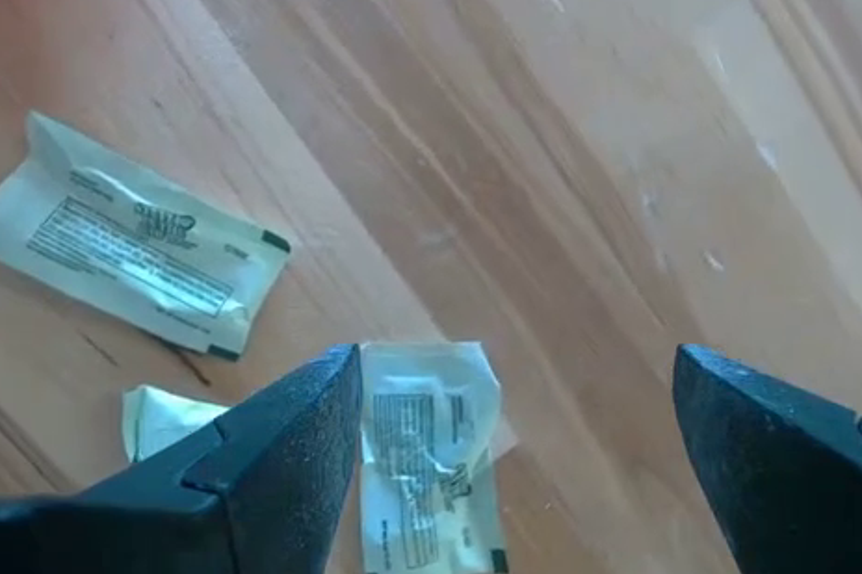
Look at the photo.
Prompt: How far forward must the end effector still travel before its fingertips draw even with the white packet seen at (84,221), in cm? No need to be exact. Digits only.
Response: 3

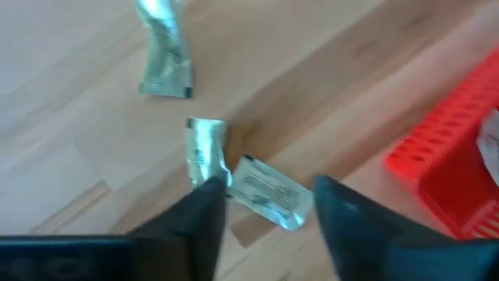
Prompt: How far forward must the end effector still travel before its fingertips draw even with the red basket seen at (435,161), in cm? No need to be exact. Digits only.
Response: 4

